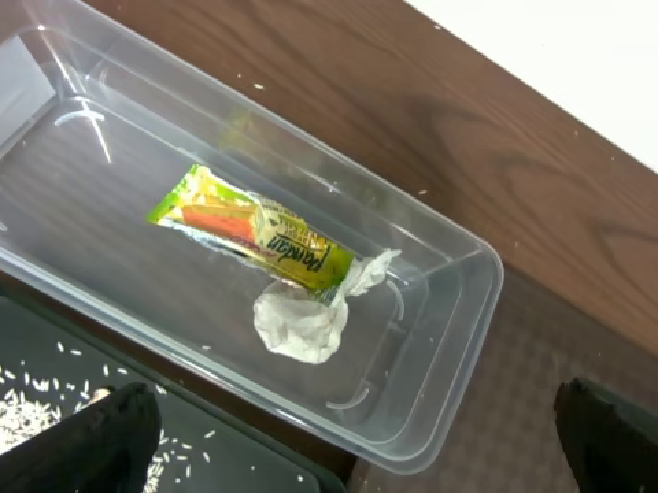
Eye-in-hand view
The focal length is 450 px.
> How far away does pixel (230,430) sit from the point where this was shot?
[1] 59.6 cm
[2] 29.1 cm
[2]
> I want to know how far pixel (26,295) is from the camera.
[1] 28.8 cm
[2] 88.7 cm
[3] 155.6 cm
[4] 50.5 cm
[1]
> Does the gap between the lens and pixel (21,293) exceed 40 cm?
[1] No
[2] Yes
[1]
